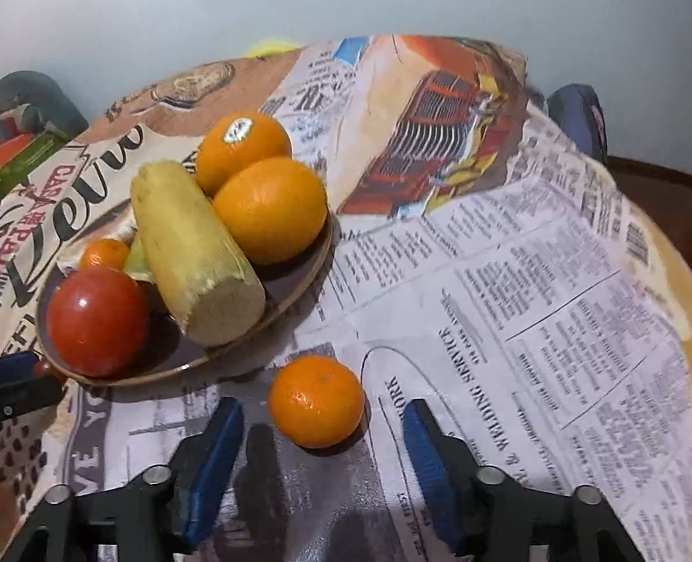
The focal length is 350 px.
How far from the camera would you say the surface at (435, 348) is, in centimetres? 14.3 centimetres
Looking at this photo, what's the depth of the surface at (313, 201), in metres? 0.172 metres
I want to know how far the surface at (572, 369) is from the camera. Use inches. 5.0 inches
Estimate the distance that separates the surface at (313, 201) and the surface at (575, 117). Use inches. 48.0 inches
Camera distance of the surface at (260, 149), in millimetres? 201 millimetres
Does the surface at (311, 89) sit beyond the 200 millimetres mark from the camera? yes
